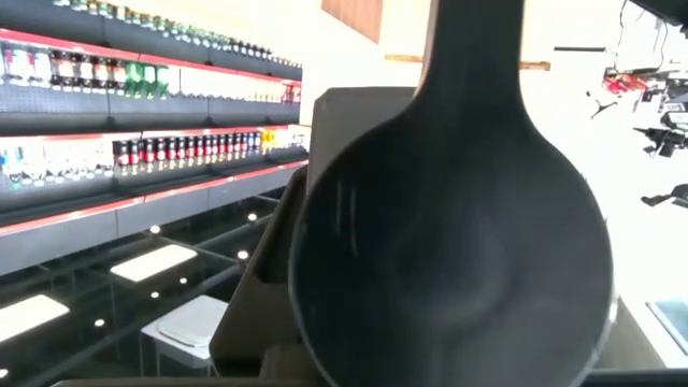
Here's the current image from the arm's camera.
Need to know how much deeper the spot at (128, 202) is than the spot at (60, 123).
50 cm
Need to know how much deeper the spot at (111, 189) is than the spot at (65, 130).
37 cm
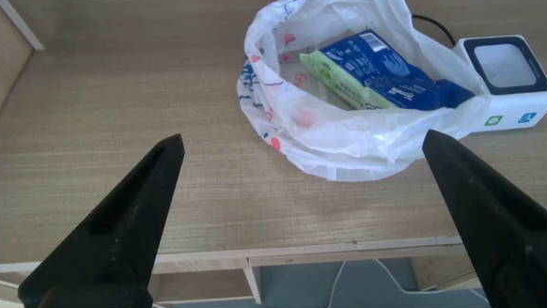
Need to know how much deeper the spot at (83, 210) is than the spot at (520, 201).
25 cm
